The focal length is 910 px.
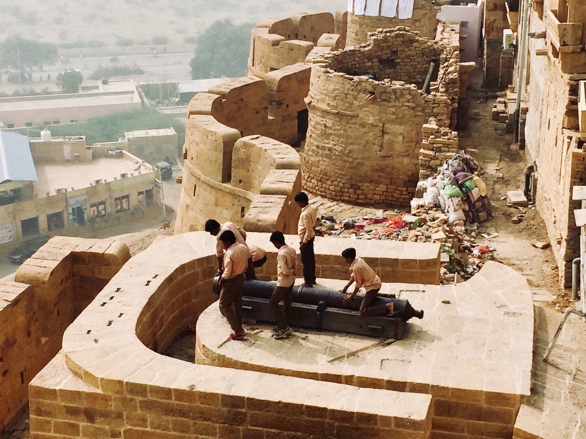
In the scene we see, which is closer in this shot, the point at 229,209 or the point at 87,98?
the point at 229,209

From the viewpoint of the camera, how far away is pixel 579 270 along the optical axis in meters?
12.6

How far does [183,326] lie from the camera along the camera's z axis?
9.99m

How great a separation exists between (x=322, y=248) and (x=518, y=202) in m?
7.20

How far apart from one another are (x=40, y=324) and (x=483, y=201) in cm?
789

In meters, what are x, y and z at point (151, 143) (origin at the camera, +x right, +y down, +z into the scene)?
(-9.10, -4.91, 58.38)

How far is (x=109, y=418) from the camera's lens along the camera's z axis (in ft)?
25.3

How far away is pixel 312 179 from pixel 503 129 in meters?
4.67

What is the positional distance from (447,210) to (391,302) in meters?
7.22

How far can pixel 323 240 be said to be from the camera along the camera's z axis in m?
10.2

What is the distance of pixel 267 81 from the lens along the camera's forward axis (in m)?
21.0

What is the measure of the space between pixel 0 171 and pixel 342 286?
1519 inches

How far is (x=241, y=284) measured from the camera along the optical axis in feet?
28.2

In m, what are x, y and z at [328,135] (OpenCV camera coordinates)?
(0.76, -1.77, 19.08)

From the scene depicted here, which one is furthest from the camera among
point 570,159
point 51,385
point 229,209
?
point 229,209

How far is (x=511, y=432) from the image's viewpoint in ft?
24.3

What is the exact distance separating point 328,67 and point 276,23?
9052 mm

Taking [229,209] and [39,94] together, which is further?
[39,94]

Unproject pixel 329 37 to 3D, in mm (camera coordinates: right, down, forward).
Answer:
(997, -4985, 24828)

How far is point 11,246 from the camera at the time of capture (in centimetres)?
4634

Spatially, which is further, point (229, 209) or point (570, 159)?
point (229, 209)

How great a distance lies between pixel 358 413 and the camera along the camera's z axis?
276 inches

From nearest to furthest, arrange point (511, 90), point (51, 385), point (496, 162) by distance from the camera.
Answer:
1. point (51, 385)
2. point (496, 162)
3. point (511, 90)
